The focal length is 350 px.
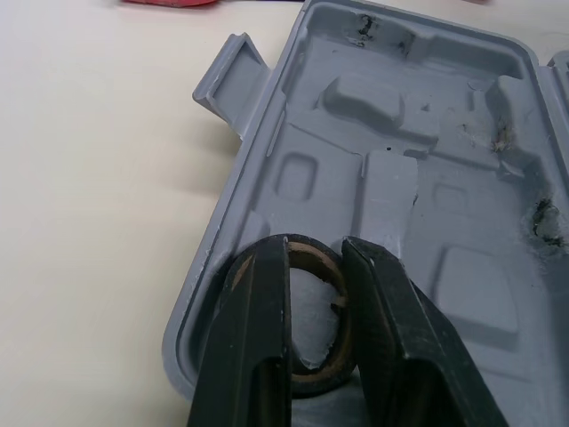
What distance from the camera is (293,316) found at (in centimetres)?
9.5

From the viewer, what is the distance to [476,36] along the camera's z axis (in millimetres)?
180

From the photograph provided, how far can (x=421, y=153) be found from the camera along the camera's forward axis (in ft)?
0.47

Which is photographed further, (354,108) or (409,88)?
(409,88)

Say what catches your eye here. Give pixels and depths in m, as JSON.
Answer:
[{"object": "tape roll", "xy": [314, 381], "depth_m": 0.082}]

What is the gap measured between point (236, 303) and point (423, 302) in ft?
0.12

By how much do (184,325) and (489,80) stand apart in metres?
0.19

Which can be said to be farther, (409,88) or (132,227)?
(409,88)

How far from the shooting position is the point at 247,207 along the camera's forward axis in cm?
10.8

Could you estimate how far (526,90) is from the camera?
15.9cm

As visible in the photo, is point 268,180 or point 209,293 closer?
point 209,293

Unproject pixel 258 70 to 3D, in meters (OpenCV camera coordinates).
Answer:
(-0.011, -0.055, 0.132)

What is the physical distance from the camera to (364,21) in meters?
0.18

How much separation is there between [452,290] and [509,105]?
95 millimetres

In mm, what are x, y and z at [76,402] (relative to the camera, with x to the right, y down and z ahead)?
(-55, 48, 90)

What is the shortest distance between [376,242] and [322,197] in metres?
0.03

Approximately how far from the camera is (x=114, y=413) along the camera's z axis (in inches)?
3.53

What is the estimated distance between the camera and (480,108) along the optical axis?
167mm
